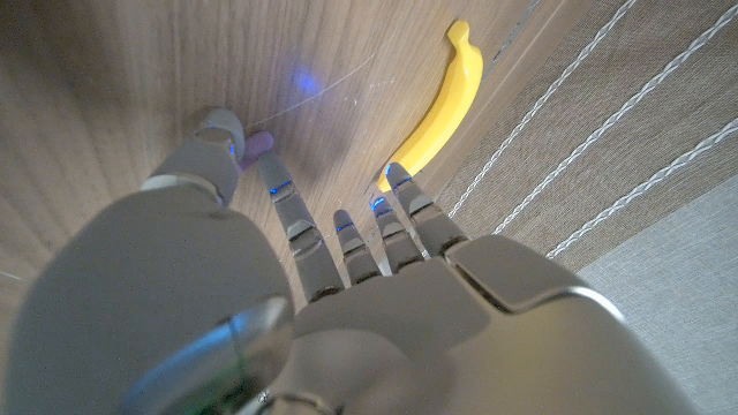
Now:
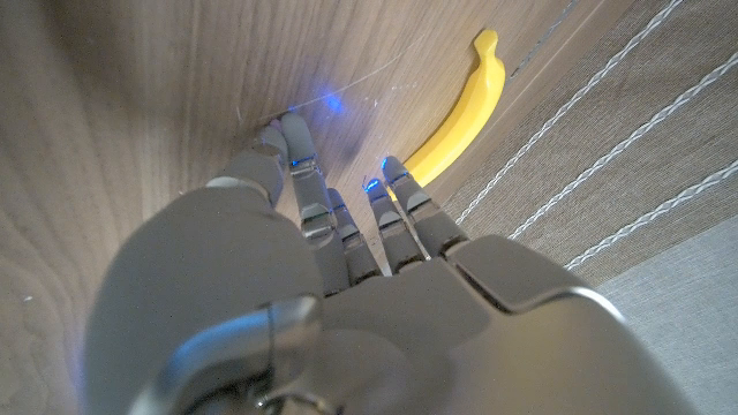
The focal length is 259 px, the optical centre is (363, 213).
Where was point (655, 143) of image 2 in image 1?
[647, 112]
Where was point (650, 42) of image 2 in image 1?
[638, 10]
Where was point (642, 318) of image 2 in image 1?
[642, 288]
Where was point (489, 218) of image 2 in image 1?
[487, 200]
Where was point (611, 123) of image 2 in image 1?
[602, 96]
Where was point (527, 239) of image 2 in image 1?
[526, 218]
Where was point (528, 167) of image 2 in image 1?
[523, 147]
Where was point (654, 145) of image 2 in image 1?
[646, 115]
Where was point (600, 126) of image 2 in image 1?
[591, 99]
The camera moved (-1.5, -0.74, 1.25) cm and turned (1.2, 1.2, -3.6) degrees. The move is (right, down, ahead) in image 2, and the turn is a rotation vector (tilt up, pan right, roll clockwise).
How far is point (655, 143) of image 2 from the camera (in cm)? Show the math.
Match in image 1: (647, 112)
Lens distortion: small, but non-square pixels can throw off triangulation
Estimated depth ≈ 42.3 cm
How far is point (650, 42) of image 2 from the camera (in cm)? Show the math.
Match in image 1: (638, 10)
Lens distortion: small, but non-square pixels can throw off triangulation
Estimated depth ≈ 41.1 cm
